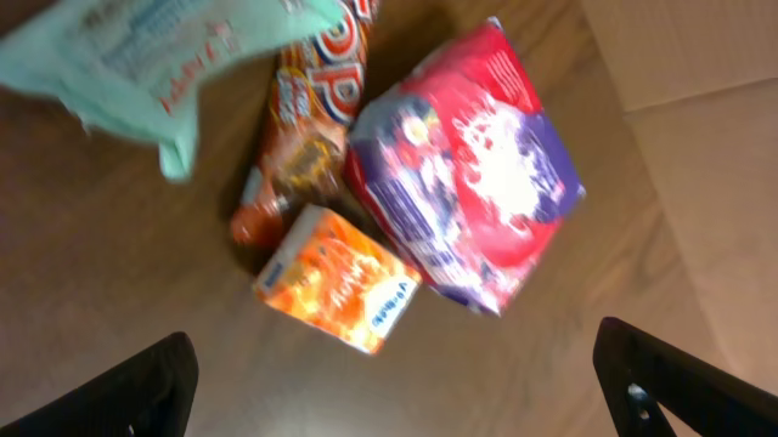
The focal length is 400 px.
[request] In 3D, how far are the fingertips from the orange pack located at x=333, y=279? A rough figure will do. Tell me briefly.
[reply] I estimate 0.11 m.
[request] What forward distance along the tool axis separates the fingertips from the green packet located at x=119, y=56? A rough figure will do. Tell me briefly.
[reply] Roughly 0.09 m.
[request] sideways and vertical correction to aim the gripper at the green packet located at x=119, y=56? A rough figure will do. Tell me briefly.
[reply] Move the gripper 0.11 m left and 0.06 m up.
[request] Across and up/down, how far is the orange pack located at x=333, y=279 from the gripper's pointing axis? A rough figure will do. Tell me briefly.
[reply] Move 0.03 m left and 0.04 m down.
